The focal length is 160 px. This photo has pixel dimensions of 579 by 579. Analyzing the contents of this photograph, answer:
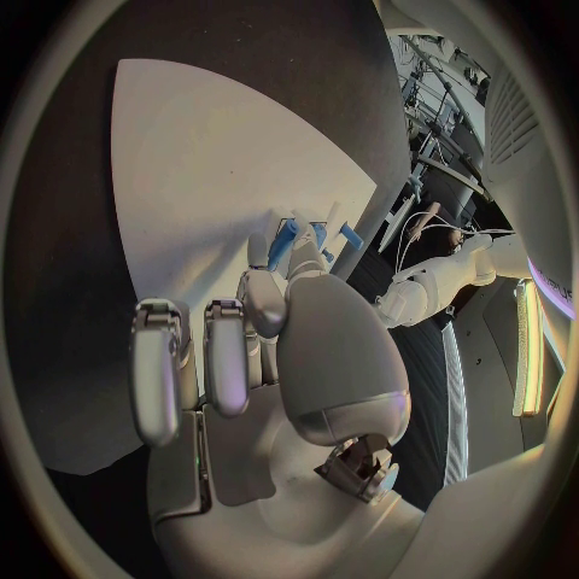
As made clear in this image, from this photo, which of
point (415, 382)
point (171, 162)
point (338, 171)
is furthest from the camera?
point (415, 382)

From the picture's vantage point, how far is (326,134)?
0.398ft

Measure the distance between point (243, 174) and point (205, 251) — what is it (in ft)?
0.174

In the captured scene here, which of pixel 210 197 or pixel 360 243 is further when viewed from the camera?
pixel 360 243

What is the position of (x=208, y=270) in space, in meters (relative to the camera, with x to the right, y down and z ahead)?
(-0.064, -0.012, 0.126)

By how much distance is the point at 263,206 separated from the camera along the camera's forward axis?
128 millimetres

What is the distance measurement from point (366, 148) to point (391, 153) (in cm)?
14.6

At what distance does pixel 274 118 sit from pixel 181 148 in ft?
0.200

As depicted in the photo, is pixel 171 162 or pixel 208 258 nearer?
pixel 171 162

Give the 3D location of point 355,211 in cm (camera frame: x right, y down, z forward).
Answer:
(13.5, -11.9, 28.2)

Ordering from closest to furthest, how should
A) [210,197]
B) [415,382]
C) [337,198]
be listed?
1. [210,197]
2. [337,198]
3. [415,382]

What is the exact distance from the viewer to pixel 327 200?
7.54 inches

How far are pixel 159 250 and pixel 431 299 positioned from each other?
0.512m

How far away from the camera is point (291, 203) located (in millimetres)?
148

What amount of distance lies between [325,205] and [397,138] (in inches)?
9.41

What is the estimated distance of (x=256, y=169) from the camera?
0.330 feet

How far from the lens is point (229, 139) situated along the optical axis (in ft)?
0.247

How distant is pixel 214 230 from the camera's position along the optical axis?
10.7 centimetres

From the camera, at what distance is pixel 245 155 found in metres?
0.089

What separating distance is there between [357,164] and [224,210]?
7.65 inches

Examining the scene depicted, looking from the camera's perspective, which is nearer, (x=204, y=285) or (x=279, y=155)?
(x=279, y=155)

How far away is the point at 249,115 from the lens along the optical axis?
0.239 ft

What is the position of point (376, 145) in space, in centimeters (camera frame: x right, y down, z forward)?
(14.6, -18.3, 19.4)
